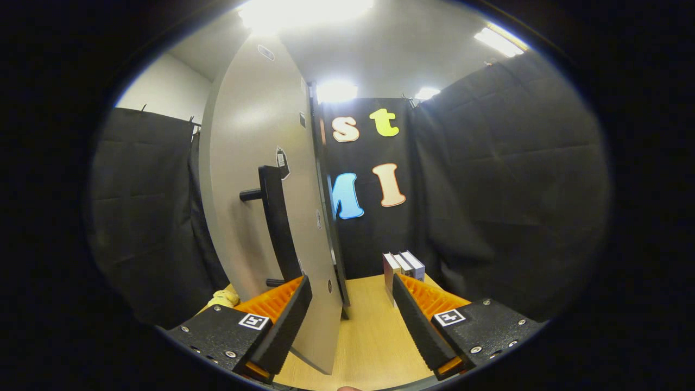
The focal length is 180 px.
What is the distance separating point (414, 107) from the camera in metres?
1.103

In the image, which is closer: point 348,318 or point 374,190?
point 348,318

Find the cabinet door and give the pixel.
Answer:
[255,179]

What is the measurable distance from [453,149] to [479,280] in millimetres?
859

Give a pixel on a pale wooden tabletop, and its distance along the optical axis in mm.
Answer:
(369, 331), 442 mm

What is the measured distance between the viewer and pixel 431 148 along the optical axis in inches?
39.17

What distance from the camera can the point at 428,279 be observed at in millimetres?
696

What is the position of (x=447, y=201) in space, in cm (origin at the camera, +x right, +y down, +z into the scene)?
(54.5, -1.0, 92.7)

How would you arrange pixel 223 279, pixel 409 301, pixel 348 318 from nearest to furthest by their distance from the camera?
pixel 409 301 → pixel 348 318 → pixel 223 279

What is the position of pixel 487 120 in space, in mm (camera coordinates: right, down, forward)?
(658, -456, 585)

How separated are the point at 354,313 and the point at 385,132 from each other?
1176 mm

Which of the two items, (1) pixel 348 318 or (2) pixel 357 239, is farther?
(2) pixel 357 239

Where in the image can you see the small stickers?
[282,162]

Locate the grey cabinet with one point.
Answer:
(255, 217)

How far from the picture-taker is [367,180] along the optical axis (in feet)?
3.494

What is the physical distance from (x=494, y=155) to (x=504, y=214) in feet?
1.058

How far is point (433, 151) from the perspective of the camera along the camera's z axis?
39.05 inches

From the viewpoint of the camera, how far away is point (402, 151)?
1.094 meters

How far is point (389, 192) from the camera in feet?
3.507

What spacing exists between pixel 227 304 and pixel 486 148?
143.8cm

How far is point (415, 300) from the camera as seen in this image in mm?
96
